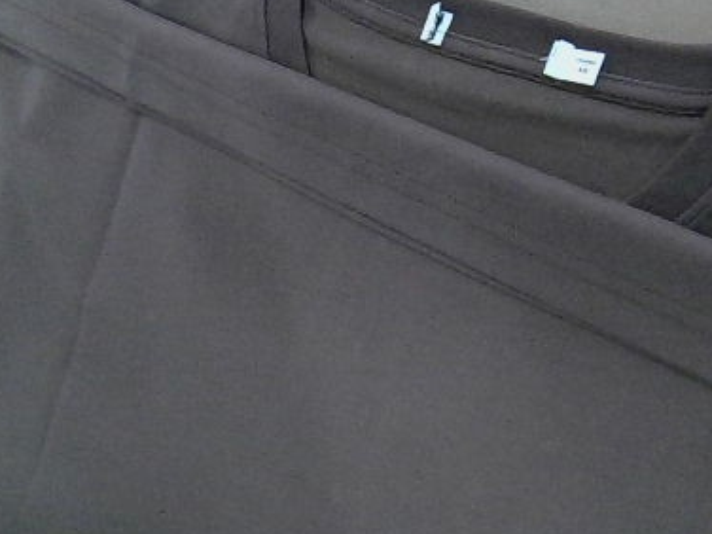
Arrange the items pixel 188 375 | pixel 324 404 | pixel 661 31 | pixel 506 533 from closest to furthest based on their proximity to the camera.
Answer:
1. pixel 661 31
2. pixel 506 533
3. pixel 324 404
4. pixel 188 375

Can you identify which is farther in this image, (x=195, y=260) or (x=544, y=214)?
(x=195, y=260)

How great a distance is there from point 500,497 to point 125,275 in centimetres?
18.4

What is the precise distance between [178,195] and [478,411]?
153mm

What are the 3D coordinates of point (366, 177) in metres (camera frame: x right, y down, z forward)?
(0.004, -0.034, 0.335)

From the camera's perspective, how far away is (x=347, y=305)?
0.34 m

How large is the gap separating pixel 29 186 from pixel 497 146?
0.693 feet

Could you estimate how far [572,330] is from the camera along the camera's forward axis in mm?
313

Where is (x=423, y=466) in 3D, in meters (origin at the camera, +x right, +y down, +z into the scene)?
(0.026, 0.077, 0.335)

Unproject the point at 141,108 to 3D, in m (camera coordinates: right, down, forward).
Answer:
(-0.090, -0.067, 0.372)

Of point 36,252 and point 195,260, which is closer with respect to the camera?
point 195,260

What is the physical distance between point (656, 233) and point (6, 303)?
0.937ft

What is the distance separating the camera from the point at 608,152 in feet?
1.01

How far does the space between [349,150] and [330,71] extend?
0.112 feet

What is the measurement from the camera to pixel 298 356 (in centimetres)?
35.4

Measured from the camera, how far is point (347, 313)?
0.34 meters

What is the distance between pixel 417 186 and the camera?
1.073 feet

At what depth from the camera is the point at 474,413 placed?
32.7 centimetres

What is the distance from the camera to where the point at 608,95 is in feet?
1.00

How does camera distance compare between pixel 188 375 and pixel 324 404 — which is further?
pixel 188 375

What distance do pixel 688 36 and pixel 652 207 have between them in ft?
0.20

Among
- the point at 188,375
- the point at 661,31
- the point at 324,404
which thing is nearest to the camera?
the point at 661,31

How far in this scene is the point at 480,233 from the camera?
320mm
